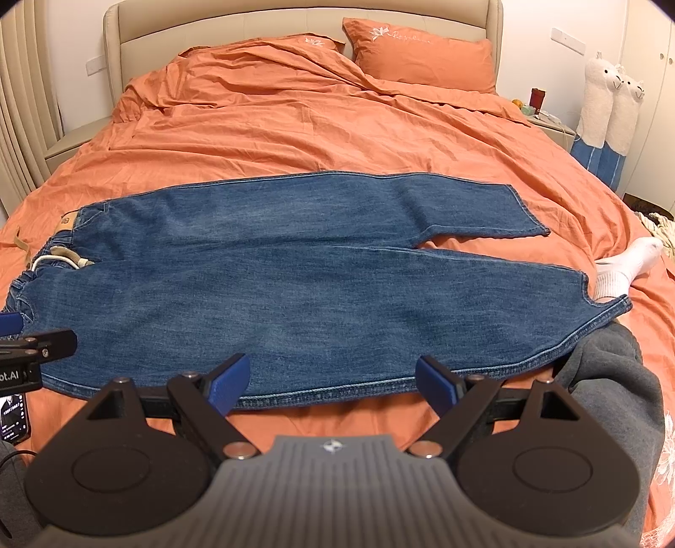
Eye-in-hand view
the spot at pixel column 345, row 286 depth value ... 37 centimetres
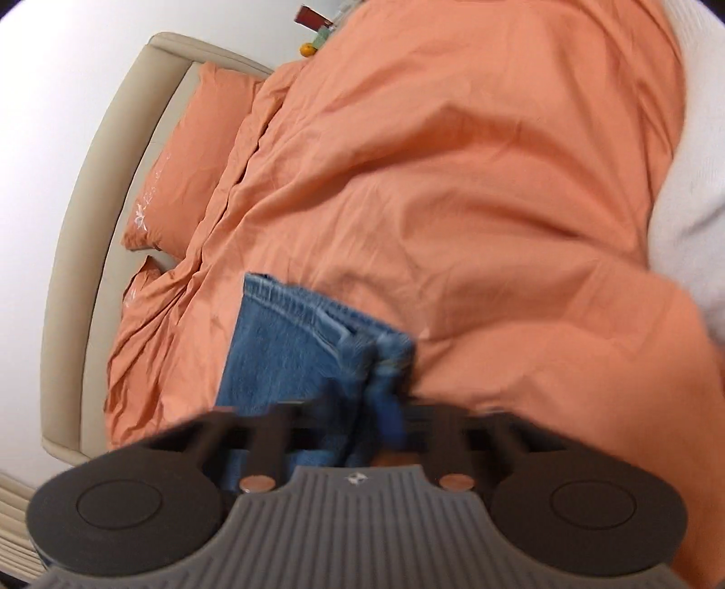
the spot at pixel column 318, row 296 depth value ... 17 centimetres
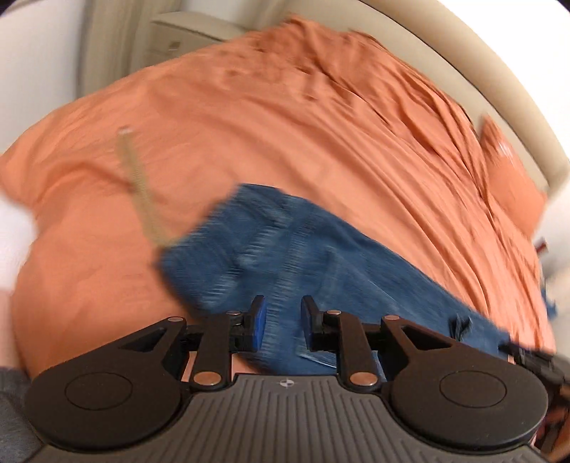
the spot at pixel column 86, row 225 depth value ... 19 centimetres
